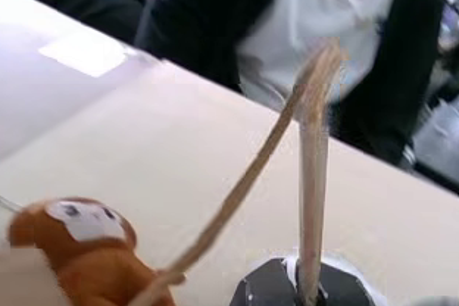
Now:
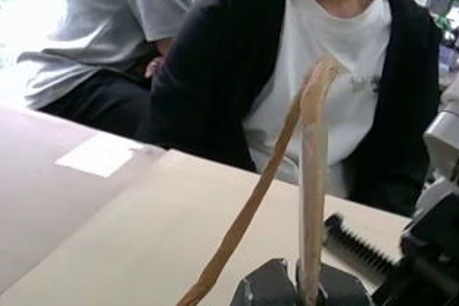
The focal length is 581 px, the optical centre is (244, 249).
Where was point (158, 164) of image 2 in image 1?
[149, 72]
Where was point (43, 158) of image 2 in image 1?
[25, 44]
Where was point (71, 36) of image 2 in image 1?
out of view
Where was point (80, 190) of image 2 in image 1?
[62, 84]
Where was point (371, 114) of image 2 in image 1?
[371, 55]
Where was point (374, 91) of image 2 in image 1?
[377, 33]
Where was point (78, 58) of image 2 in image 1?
out of view
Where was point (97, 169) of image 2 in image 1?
[84, 67]
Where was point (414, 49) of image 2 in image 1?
out of view
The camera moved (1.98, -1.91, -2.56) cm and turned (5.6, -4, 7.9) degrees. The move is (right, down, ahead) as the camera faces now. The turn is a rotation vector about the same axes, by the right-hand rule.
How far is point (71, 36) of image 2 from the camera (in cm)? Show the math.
Match in image 1: out of view, so can't triangulate
Depth ≈ 131.2 cm
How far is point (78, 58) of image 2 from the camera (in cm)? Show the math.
Match in image 1: out of view, so can't triangulate
Depth ≈ 130.8 cm
